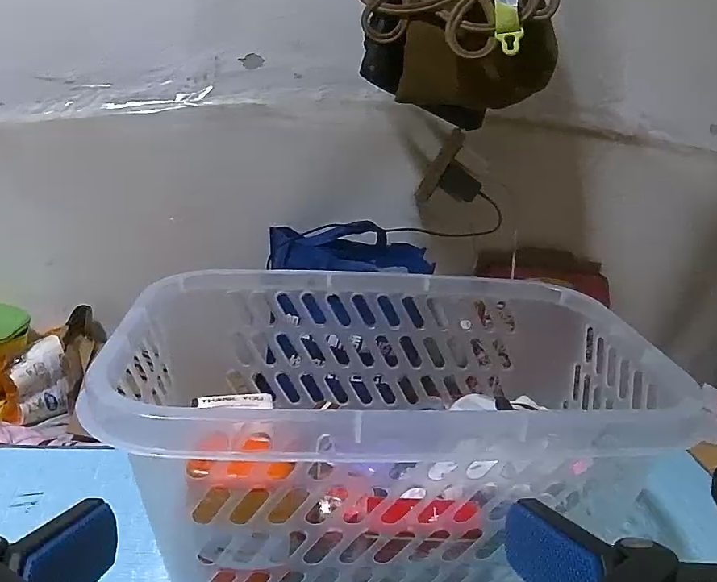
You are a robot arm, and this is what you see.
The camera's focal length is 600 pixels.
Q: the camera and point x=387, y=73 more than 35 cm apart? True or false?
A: true
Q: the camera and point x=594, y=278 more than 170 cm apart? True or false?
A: false
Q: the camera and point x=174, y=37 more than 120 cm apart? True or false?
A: false
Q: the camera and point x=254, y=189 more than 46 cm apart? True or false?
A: true
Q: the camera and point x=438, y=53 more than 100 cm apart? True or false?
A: false
